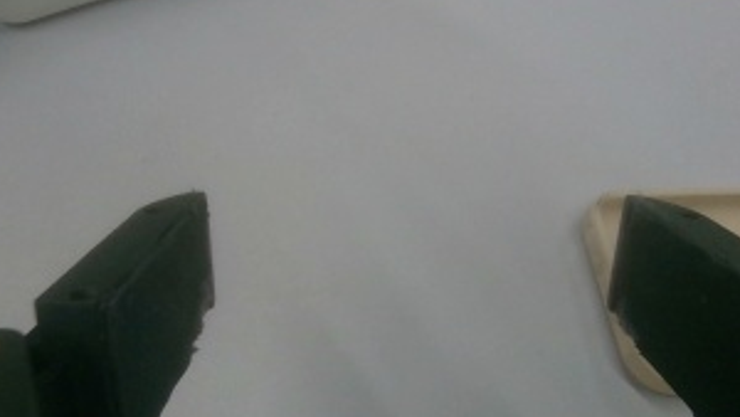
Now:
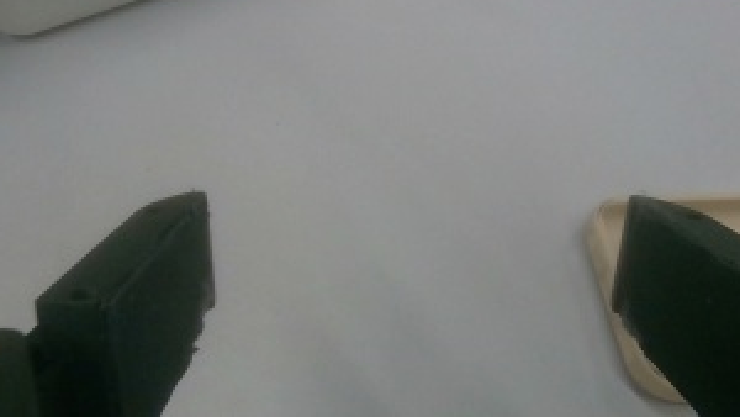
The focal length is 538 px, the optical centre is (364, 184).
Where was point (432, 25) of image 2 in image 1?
[432, 18]
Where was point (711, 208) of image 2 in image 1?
[708, 204]
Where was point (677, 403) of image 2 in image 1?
[675, 398]
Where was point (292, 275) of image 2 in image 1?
[290, 268]
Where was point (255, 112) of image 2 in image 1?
[253, 104]
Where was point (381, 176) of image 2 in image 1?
[379, 169]
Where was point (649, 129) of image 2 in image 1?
[648, 124]
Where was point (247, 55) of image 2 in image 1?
[245, 47]
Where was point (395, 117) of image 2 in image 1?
[394, 110]
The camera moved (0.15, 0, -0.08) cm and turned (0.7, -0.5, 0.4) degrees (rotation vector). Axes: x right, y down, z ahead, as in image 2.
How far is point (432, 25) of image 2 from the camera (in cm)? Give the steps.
In image 1: (432, 18)
Lens distortion: small
Corrected for the turn = (432, 18) rotated by (-0.7, 0.5, -0.4) degrees = (435, 25)
Shift in x = 435 - 432 = 3 px, too small to triangulate
Depth: about 30.3 cm
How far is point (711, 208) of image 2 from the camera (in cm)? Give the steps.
In image 1: (708, 204)
Lens distortion: small
Corrected for the turn = (708, 204) rotated by (-0.7, 0.5, -0.4) degrees = (715, 208)
Shift in x = 715 - 711 = 4 px, too small to triangulate
Depth: about 22.4 cm
